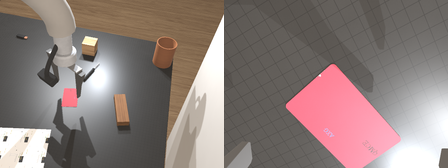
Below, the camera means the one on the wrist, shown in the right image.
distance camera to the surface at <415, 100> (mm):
150
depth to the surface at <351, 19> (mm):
137
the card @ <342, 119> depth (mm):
157
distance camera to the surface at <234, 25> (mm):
142
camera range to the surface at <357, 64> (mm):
145
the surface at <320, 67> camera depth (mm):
147
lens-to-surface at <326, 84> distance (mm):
149
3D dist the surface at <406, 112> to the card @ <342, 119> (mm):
51
